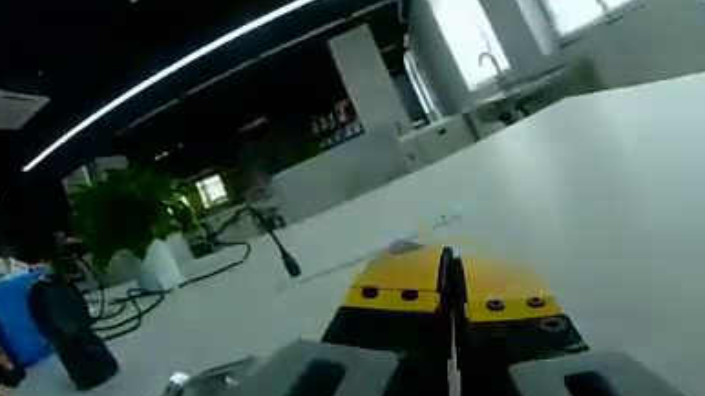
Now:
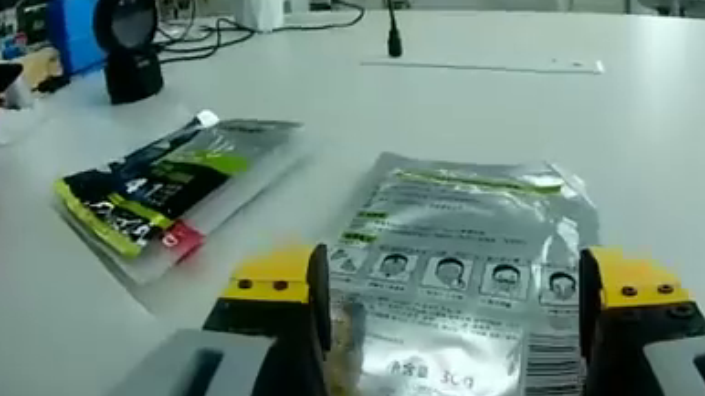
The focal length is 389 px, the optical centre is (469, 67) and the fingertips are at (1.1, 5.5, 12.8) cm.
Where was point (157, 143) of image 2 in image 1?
out of view
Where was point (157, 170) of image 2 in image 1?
out of view
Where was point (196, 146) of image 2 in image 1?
out of view
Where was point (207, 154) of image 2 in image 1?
out of view
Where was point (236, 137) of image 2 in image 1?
[219, 383]
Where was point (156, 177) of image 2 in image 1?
out of view
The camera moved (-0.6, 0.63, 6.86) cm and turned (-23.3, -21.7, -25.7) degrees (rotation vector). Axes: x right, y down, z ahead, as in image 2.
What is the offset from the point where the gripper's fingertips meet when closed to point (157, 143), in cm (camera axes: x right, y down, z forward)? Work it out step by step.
In image 1: out of view, so can't triangulate
Depth ≈ 20.4 cm
Right of the camera ≈ -22.0 cm
Down from the camera ≈ 5.3 cm
From the fingertips = (right, down, depth) - fingertips = (-22.0, 5.3, 20.4) - (1.1, 5.5, 12.8) = (-23.1, -0.2, 7.6) cm
If I closed now, would that point be between the fingertips? no
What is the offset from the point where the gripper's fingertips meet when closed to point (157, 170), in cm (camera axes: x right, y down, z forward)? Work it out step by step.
In image 1: out of view, so can't triangulate
Depth ≈ 16.6 cm
Right of the camera ≈ -18.2 cm
Down from the camera ≈ 6.0 cm
From the fingertips = (right, down, depth) - fingertips = (-18.2, 6.0, 16.6) - (1.1, 5.5, 12.8) = (-19.3, 0.5, 3.8) cm
If I closed now, would that point be between the fingertips? no
